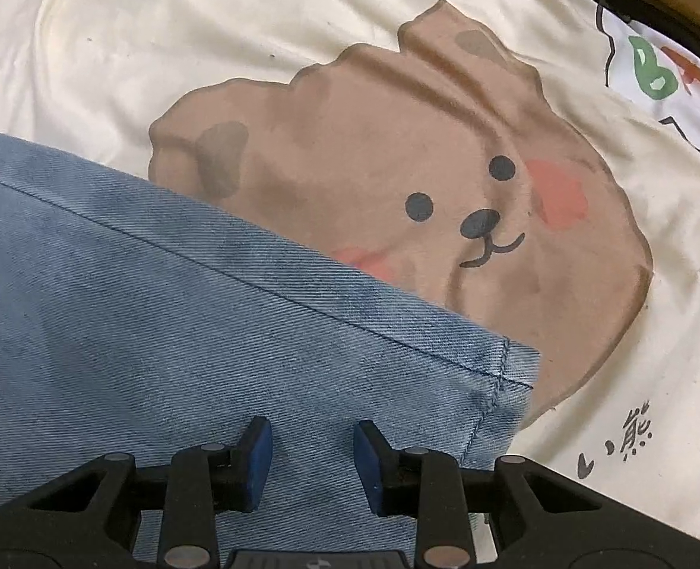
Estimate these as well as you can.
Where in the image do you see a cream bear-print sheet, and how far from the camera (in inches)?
x=325, y=70, 7 in

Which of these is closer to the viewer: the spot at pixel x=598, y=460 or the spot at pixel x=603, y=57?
The spot at pixel x=598, y=460

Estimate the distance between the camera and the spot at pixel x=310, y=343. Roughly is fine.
6 in

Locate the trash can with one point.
Not found

